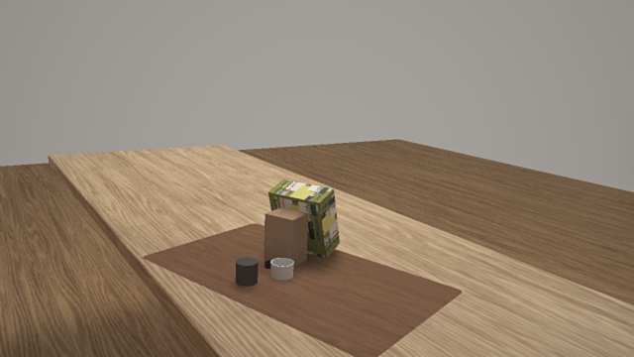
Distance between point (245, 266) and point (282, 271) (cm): 6.4
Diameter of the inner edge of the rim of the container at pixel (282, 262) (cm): 3.4
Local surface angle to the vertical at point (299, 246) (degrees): 0
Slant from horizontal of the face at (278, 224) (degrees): 90
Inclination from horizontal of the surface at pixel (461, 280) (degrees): 0
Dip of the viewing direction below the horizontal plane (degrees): 13
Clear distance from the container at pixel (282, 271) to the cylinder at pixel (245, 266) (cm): 2.5
